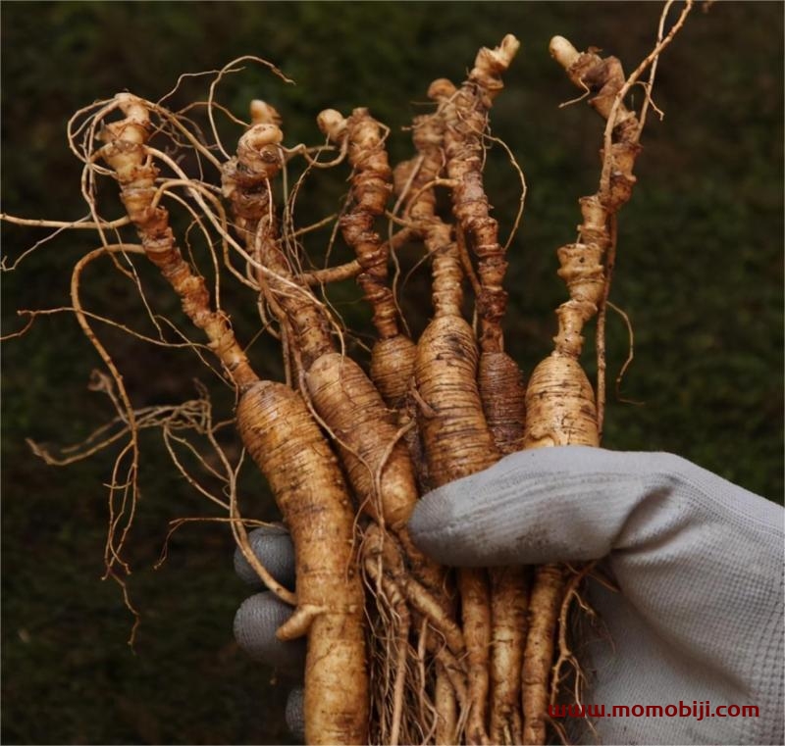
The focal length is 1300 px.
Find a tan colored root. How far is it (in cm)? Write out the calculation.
Position in the image: (278, 462)
Endpoints: (121, 94), (366, 736)
Size in pixels = sqrt((366 - 121)**2 + (736 - 94)**2) = 687 px
Physical size ~ 19.0 cm
Distance from the camera = focal length * physical size / size in pixels = 1300 * 19.0 / 687 = 36.0 cm
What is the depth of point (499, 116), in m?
0.483
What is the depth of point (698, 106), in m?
0.491
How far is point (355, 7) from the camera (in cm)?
47.3
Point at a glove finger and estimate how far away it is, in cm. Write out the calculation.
Position in the image: (531, 509)
Endpoints: (411, 534), (664, 454)
Size in pixels = sqrt((664 - 411)**2 + (534 - 454)**2) = 265 px
Physical size ~ 6.8 cm
Distance from the camera = focal length * physical size / size in pixels = 1300 * 6.8 / 265 = 33.4 cm
